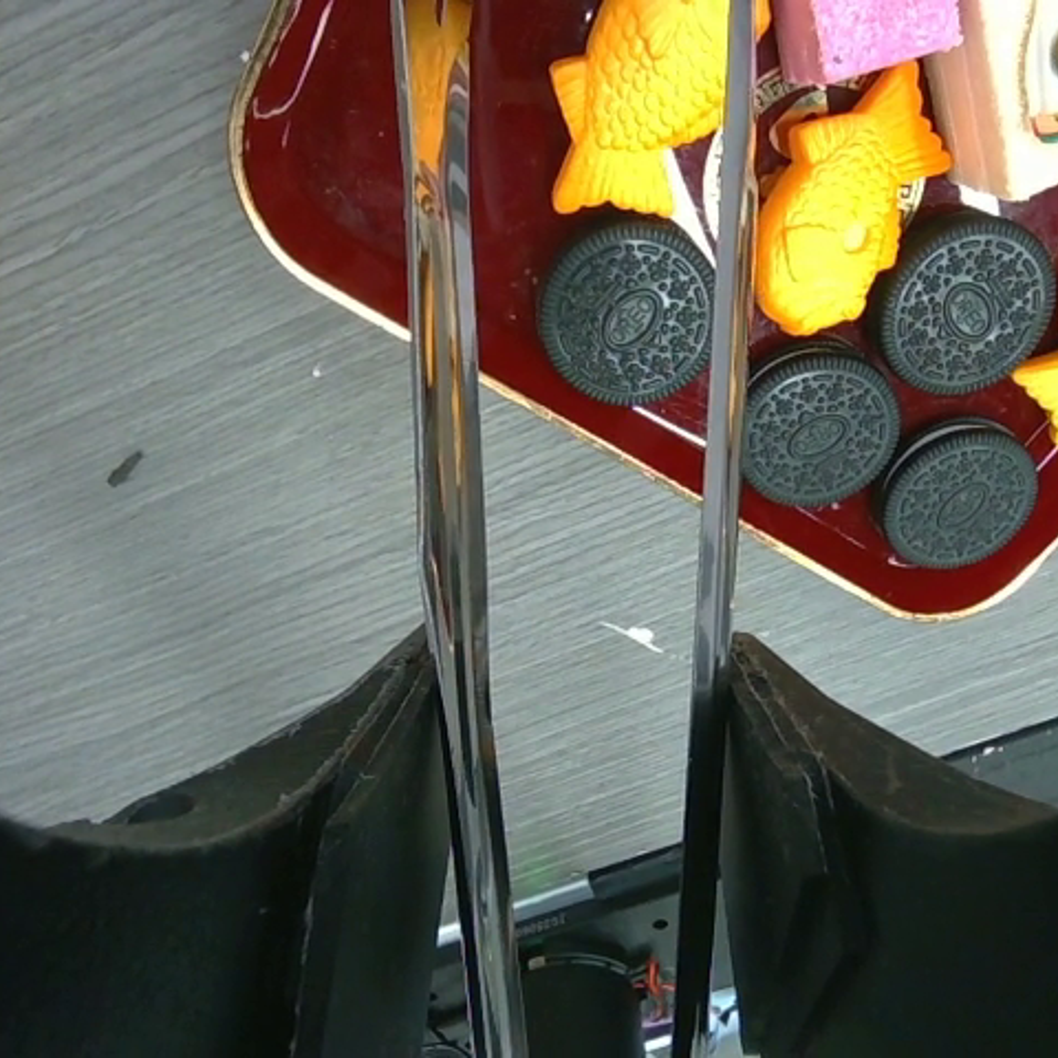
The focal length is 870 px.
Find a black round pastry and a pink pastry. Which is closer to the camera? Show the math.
Black round pastry: pixel (629, 296), depth ≈ 20.9 cm
Pink pastry: pixel (834, 42), depth ≈ 16.6 cm
Depths: 16.6 < 20.9
Answer: pink pastry
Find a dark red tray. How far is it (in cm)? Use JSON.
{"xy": [314, 137], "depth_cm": 19.5}
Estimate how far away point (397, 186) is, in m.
0.204
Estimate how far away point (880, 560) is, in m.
0.264
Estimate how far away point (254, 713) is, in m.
0.282
